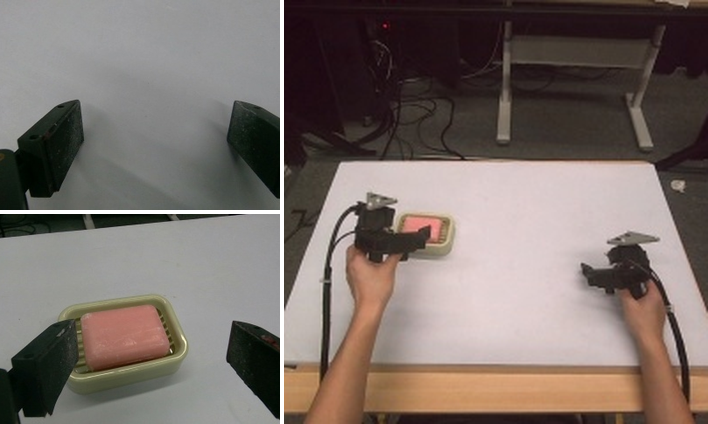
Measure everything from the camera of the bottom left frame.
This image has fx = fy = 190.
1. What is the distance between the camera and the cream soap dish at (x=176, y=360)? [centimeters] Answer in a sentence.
From the viewpoint of this photo, the cream soap dish at (x=176, y=360) is 17.9 cm away.
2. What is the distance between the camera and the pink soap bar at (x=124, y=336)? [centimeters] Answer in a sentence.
From the viewpoint of this photo, the pink soap bar at (x=124, y=336) is 17.1 cm away.
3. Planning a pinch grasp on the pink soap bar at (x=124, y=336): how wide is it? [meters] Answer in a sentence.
From the image, the width of the pink soap bar at (x=124, y=336) is estimated at 0.053 m.
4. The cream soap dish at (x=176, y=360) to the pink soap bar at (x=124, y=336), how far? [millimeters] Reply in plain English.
Straight-line distance, the cream soap dish at (x=176, y=360) to the pink soap bar at (x=124, y=336): 54 mm.
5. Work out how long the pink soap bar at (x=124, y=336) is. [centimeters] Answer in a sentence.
A ruler laid along the pink soap bar at (x=124, y=336) would read about 7.5 cm.
